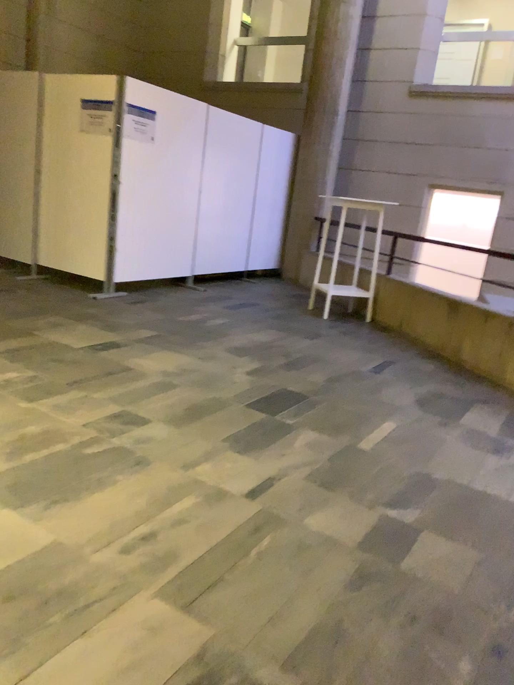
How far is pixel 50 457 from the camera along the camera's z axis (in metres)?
2.25

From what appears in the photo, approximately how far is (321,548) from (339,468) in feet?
2.05

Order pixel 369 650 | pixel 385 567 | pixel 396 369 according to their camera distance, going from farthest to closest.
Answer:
1. pixel 396 369
2. pixel 385 567
3. pixel 369 650

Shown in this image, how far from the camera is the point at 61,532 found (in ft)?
5.87

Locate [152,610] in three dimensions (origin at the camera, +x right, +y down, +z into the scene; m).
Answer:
(-0.28, 0.73, 1.51)

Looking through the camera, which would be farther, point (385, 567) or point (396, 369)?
point (396, 369)

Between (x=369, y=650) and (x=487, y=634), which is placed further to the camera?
(x=487, y=634)

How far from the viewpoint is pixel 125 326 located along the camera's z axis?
4324 mm

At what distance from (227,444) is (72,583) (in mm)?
1082

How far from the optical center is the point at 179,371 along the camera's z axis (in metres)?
3.46

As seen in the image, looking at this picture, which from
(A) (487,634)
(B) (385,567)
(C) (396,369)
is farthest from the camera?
(C) (396,369)

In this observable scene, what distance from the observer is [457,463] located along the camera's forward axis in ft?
8.87

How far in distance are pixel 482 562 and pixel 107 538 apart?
126 centimetres

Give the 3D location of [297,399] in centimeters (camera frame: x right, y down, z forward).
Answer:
(24, 37, 328)

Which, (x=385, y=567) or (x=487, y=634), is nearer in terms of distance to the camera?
(x=487, y=634)

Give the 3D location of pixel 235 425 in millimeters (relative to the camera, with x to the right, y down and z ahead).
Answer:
(-100, 443, 2785)

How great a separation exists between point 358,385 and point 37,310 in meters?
2.58

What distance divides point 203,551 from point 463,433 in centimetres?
184

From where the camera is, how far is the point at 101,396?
292 cm

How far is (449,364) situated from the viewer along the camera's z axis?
451cm

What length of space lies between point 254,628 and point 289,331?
135 inches

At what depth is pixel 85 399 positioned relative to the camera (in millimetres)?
2859

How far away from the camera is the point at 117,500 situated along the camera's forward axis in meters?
2.00
